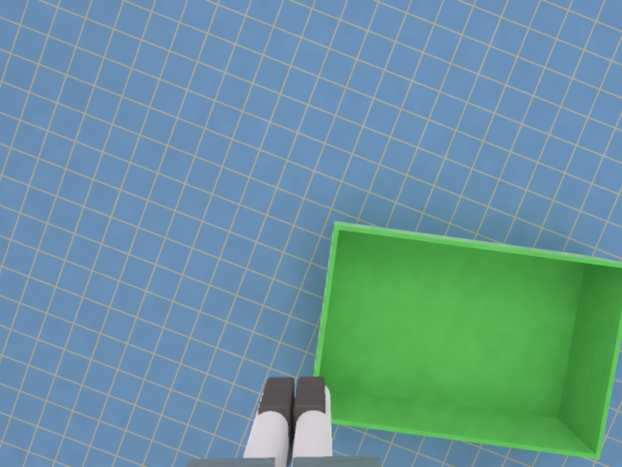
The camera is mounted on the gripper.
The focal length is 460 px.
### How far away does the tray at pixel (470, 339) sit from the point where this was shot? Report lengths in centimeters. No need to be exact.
29 cm.

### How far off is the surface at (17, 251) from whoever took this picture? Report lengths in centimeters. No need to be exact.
About 30 cm from the camera.

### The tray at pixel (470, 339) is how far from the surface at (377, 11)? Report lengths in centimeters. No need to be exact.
Around 21 cm.

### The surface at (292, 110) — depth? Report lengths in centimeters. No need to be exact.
I'd estimate 29 cm.

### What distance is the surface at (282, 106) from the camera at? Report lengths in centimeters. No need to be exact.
About 29 cm.

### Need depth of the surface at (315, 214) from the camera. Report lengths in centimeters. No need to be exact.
The depth is 29 cm.

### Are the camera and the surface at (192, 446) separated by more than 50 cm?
nope

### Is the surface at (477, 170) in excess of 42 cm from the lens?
nope

